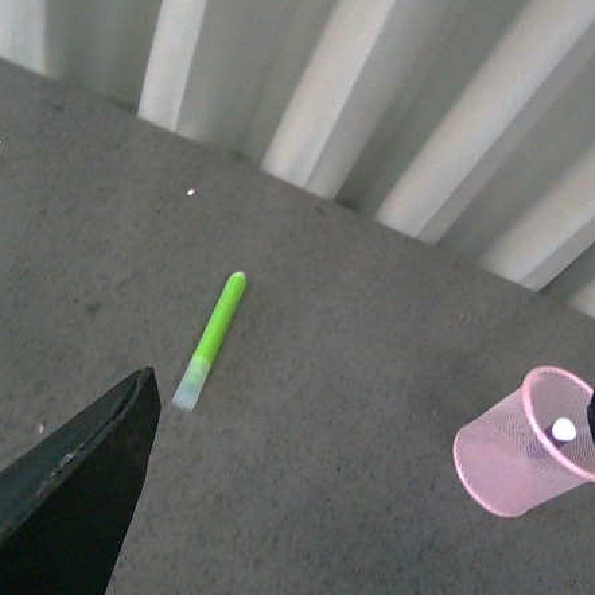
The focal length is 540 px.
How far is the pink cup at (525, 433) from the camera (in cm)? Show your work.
Physical span ≈ 7.5 cm
Edge pixels: (510, 396), (551, 497)
Span in the image = sqrt((551 - 510)^2 + (497 - 396)^2) = 109 px
Depth = focal length * physical span / span in the image = 540 * 7.5 / 109 = 37.2 cm
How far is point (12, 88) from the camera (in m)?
0.501
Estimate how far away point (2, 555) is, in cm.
5.9
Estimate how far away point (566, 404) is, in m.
0.411
